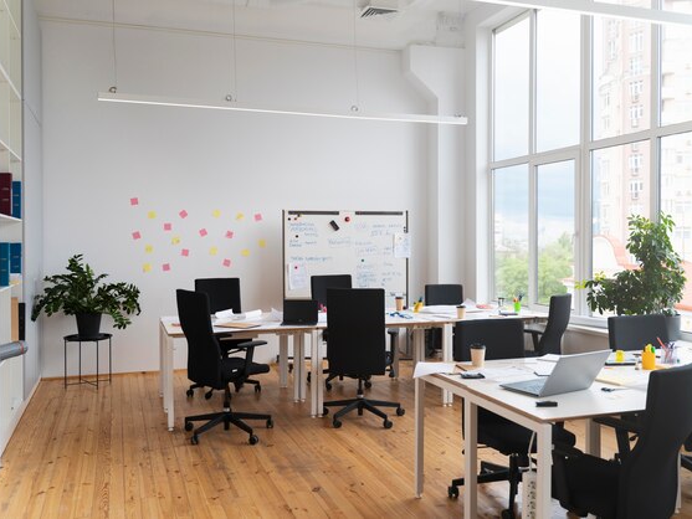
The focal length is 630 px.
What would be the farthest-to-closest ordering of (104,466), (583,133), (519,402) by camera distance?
1. (583,133)
2. (104,466)
3. (519,402)

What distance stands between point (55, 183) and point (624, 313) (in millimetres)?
5701

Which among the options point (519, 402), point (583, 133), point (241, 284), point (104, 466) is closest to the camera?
point (519, 402)

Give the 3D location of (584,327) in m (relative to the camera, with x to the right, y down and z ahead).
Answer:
(2.30, 0.65, 6.13)

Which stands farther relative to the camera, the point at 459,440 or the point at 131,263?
the point at 131,263

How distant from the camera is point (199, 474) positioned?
3.90 m

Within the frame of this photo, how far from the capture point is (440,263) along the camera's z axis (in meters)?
7.96

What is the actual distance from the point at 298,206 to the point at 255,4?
233 centimetres

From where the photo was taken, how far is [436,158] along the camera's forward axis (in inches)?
314

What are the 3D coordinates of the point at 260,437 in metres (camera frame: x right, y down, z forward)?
(-0.64, 1.33, 4.69)

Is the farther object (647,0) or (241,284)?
(241,284)

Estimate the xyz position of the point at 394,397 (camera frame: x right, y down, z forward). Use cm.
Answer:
(45, 130, 593)

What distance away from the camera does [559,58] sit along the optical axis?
6.71m

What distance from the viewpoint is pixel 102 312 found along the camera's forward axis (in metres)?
6.38

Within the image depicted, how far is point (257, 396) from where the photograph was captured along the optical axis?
19.5ft

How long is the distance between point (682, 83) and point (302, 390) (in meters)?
4.20

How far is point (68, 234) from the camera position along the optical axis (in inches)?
266

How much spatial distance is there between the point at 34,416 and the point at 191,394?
1.35m

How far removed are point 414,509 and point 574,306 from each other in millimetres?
3724

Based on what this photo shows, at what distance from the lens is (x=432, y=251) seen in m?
8.09

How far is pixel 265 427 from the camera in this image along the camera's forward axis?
195 inches

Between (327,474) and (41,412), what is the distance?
2.86 metres

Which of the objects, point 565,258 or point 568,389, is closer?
point 568,389
